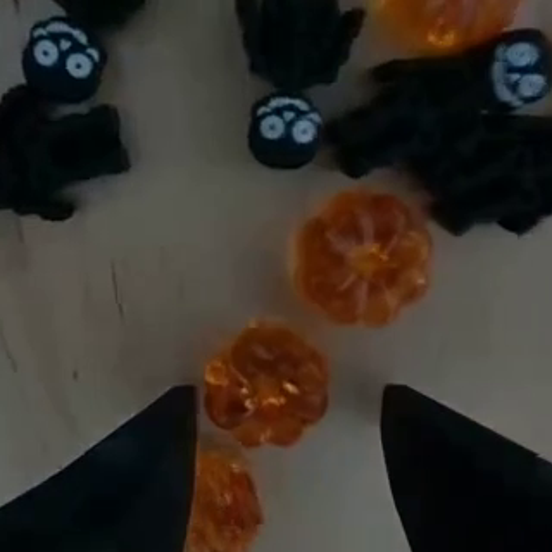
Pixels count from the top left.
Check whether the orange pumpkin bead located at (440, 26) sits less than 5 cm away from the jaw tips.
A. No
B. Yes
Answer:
A
